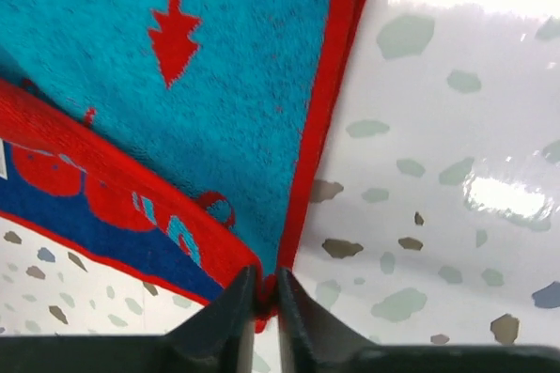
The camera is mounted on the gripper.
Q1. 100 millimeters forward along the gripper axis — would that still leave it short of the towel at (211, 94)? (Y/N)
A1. N

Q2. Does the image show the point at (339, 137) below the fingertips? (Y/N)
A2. N.

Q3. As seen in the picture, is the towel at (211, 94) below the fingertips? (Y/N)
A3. N.

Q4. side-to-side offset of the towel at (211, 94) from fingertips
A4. 24 millimeters left or so.

